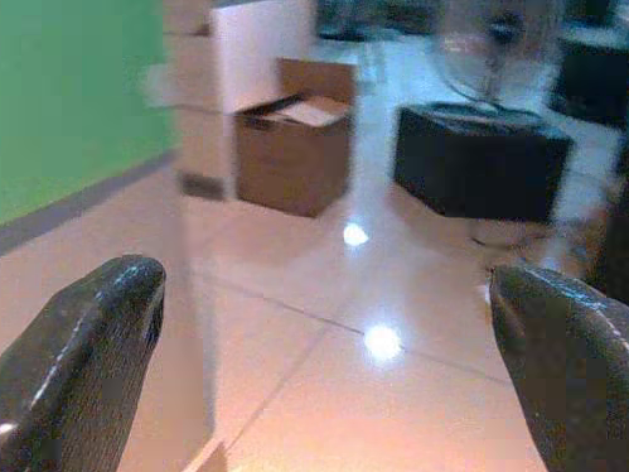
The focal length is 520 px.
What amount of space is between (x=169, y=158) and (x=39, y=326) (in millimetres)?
523

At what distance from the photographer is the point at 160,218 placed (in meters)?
0.58

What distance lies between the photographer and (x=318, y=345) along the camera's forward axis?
1152mm

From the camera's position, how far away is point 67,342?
2.56 inches

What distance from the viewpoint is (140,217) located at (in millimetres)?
554

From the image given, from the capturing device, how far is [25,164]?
0.41 metres

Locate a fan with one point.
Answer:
(497, 23)

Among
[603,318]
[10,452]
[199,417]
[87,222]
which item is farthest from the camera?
[199,417]

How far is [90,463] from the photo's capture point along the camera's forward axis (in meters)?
0.07

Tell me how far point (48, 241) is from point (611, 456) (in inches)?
19.03

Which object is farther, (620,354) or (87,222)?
(87,222)

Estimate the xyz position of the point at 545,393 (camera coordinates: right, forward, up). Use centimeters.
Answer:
(3.7, 8.2, -2.5)

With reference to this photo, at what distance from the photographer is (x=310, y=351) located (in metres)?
1.14

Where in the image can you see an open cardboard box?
[296,149]

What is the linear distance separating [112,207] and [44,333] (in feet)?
1.58

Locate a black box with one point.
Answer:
(484, 162)

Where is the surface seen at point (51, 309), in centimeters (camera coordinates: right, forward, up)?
(-3.8, 7.1, -1.1)

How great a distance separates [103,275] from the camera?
81 millimetres

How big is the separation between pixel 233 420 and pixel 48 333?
974 mm

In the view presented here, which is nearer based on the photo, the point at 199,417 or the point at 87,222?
the point at 87,222
